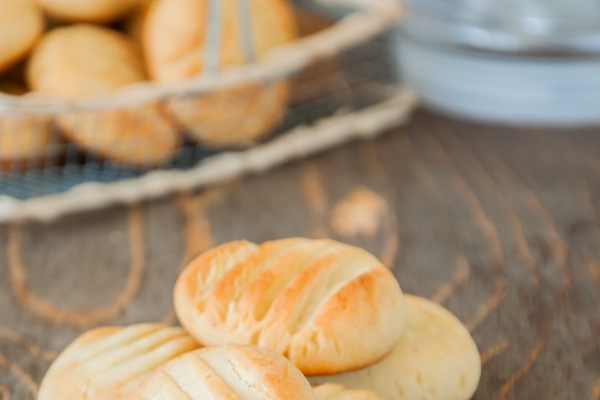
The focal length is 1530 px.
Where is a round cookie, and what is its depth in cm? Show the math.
Position in the image: (294, 302)
Edge pixels: (176, 286), (404, 316)
Span in the image = sqrt((404 - 176)^2 + (316 - 286)^2) = 230 px
Actual span ≈ 6.4 cm
Distance = focal length * actual span / span in the image = 1530 * 6.4 / 230 = 42.6 cm
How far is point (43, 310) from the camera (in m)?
0.523
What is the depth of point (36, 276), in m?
0.548
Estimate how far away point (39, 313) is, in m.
0.521
